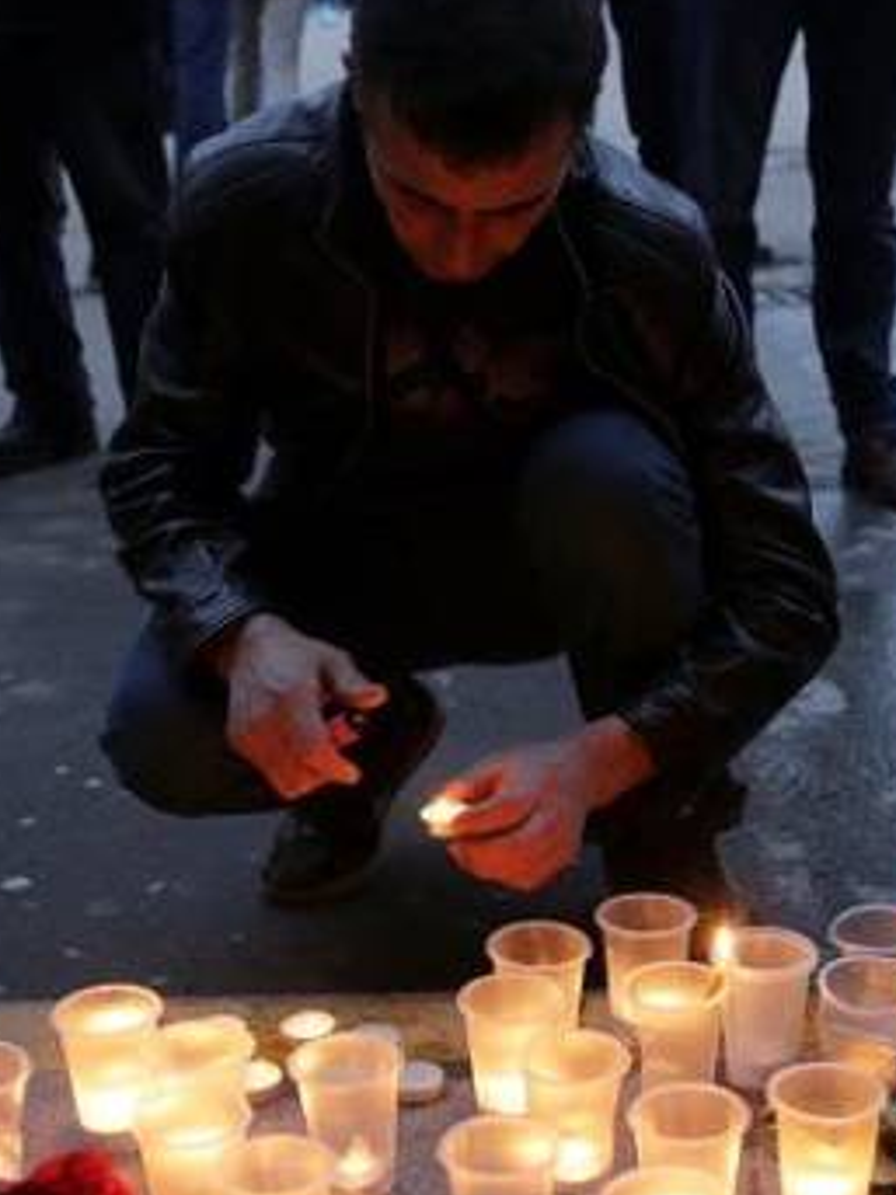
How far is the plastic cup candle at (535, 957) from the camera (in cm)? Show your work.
Endpoints: (484, 952), (593, 952)
Real span ~ 11.9 cm
Span in the image = 593 - 484 = 109 px
Focal length ~ 2230 px
Distance from the camera = focal length * real span / span in the image = 2230 * 11.9 / 109 = 243.5 cm
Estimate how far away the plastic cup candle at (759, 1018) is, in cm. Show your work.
Endpoints: (755, 925), (755, 1090)
Real span ~ 17.7 cm
Span in the image = 1090 - 925 = 165 px
Distance from the camera = focal length * real span / span in the image = 2230 * 17.7 / 165 = 239.2 cm
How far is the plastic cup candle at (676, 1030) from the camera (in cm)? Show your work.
Endpoints: (670, 961), (670, 1081)
Real span ~ 12.8 cm
Span in the image = 1081 - 961 = 120 px
Distance from the camera = focal length * real span / span in the image = 2230 * 12.8 / 120 = 237.9 cm
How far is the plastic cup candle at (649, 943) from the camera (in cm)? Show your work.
Endpoints: (615, 895), (615, 1016)
Real span ~ 13.6 cm
Span in the image = 1016 - 895 = 121 px
Distance from the camera = focal length * real span / span in the image = 2230 * 13.6 / 121 = 250.6 cm
